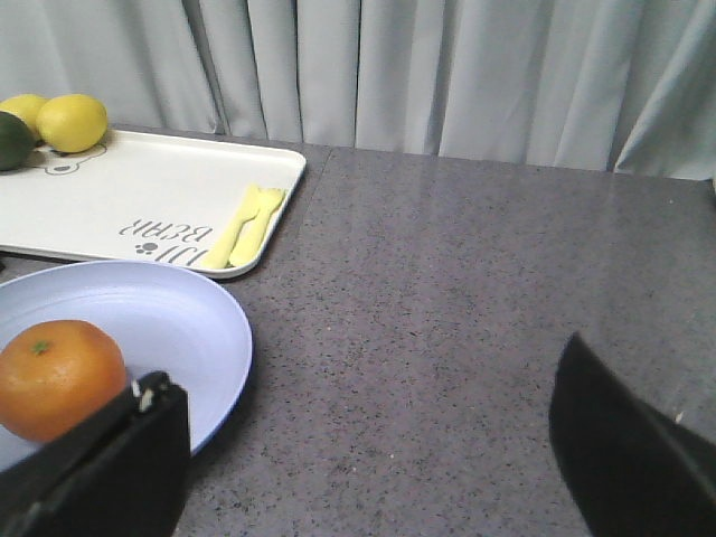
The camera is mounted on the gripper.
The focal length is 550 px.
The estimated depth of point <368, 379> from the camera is 397 mm.
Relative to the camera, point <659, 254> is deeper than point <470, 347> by 126 mm.
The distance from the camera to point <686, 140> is 710 mm.
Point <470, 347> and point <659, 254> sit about 260 mm from each other.
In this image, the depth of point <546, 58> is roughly 653 mm.
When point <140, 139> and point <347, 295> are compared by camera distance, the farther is point <140, 139>.
